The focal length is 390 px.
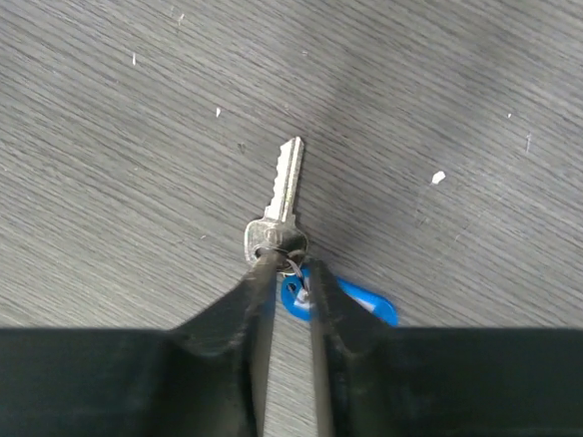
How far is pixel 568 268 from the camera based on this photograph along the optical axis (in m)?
0.137

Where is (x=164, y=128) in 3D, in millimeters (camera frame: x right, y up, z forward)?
(-47, 33, 145)

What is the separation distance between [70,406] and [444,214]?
0.130m

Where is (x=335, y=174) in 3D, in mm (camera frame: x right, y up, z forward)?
(16, 16, 140)

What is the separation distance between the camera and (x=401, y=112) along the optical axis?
12.9cm

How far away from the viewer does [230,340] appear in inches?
2.81

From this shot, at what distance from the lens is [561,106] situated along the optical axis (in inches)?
4.71

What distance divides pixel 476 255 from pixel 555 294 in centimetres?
3.3

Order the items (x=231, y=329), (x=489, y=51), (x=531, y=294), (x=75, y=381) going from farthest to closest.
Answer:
(x=531, y=294) → (x=489, y=51) → (x=231, y=329) → (x=75, y=381)

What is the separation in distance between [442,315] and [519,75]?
0.294 feet

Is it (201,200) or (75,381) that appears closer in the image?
(75,381)

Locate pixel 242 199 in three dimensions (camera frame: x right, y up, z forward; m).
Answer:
(-0.019, 0.007, 0.150)

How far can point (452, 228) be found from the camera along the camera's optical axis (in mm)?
139

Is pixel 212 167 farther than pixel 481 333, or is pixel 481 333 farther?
pixel 212 167

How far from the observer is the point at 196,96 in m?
0.139

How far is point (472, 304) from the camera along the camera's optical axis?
0.486 ft

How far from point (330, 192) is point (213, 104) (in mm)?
52

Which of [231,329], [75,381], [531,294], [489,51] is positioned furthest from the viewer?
[531,294]

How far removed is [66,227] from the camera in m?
0.169

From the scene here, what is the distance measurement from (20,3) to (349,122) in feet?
0.405

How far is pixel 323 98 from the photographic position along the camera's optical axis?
0.431ft

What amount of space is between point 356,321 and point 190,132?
3.76 inches
